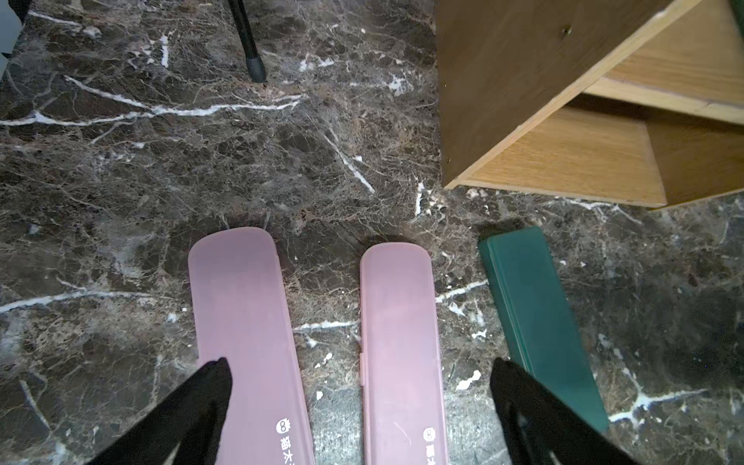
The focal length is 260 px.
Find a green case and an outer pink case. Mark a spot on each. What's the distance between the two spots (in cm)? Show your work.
Green case: pixel (541, 330), depth ≈ 26.2 cm
Outer pink case: pixel (401, 364), depth ≈ 23.9 cm
Offset in the image plane ≈ 14.5 cm
Depth offset = 26.2 − 23.9 = 2.3 cm
Total distance = √(offset in the image plane² + depth offset²) = √(14.5² + 2.3²) = 14.7 cm
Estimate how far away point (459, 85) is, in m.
0.292
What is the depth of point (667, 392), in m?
0.301
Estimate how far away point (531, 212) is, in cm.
32.7
